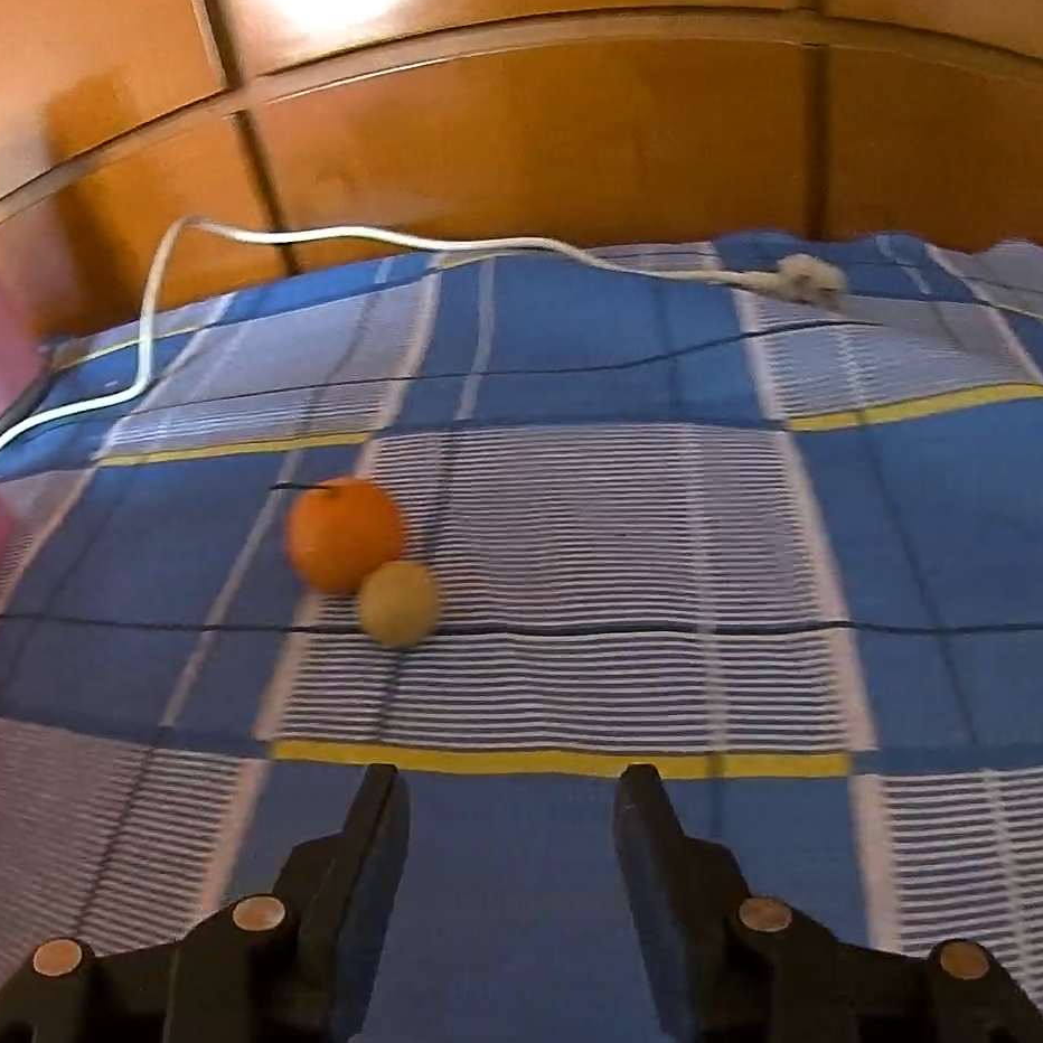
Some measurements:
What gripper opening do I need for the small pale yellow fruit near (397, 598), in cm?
2.5

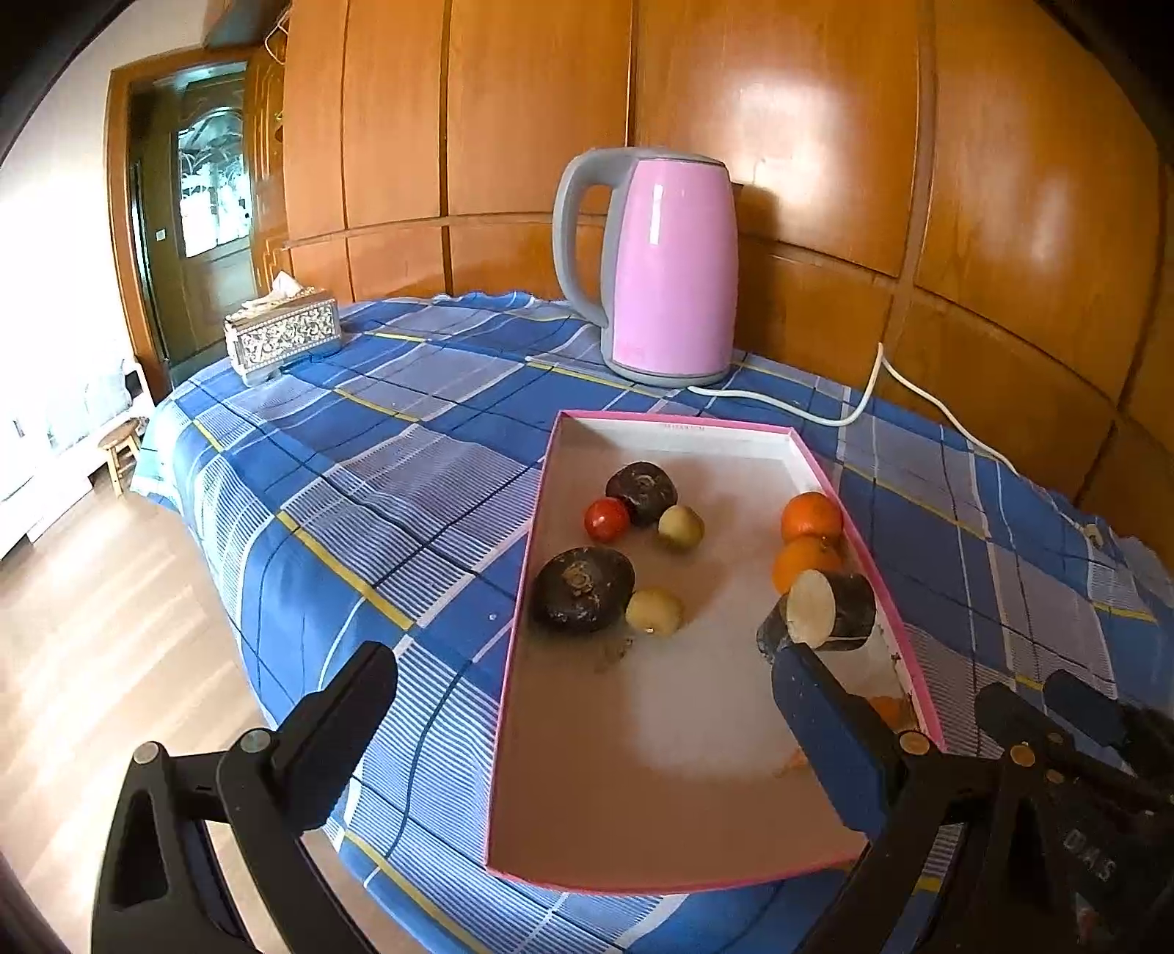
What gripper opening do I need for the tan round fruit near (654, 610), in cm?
2.7

